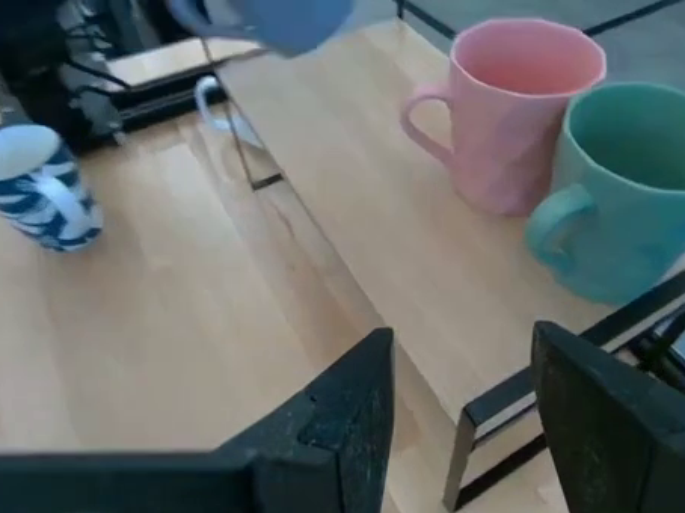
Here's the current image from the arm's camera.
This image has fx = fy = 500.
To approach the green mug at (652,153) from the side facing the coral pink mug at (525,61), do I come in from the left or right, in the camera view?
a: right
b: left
b
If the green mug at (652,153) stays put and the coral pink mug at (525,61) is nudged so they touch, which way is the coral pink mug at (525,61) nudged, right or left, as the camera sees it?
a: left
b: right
b
